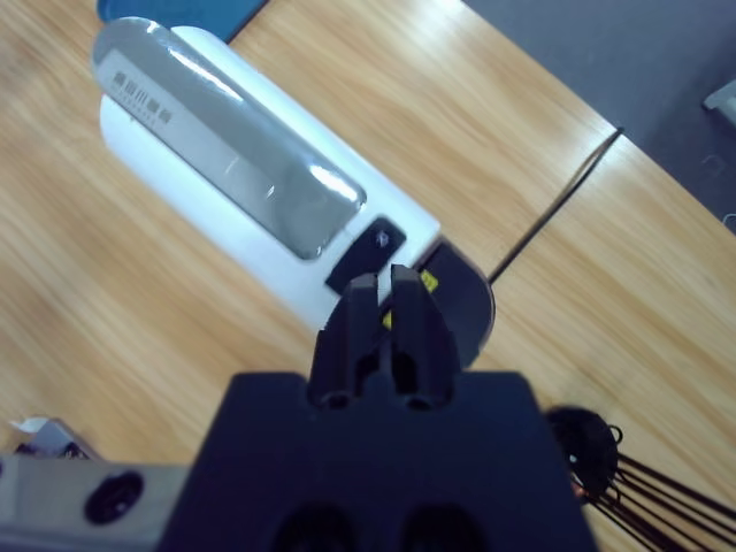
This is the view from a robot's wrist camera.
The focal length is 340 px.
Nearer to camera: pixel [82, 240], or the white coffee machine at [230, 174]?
the white coffee machine at [230, 174]
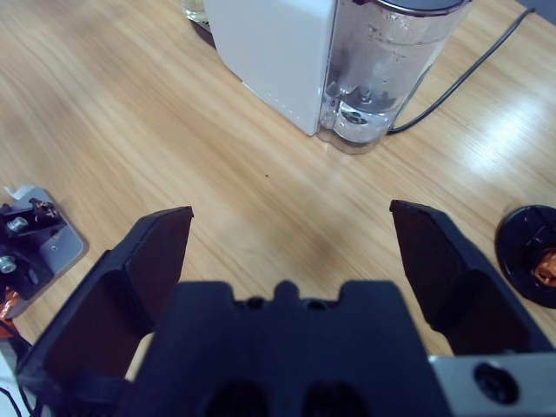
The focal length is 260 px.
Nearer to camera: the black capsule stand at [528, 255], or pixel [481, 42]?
the black capsule stand at [528, 255]
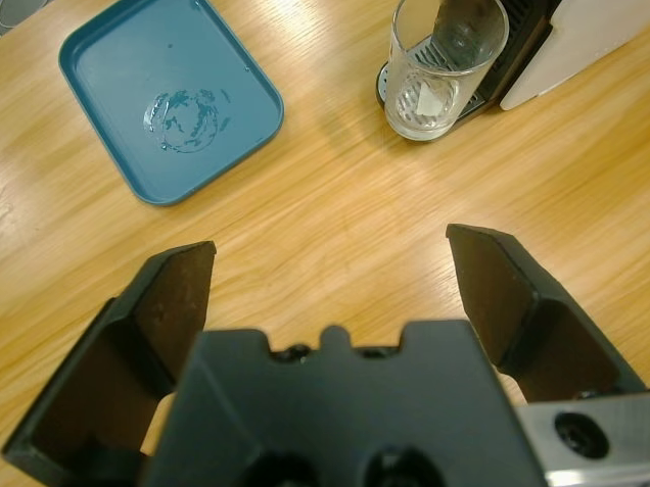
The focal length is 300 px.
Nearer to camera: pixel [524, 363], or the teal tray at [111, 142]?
pixel [524, 363]
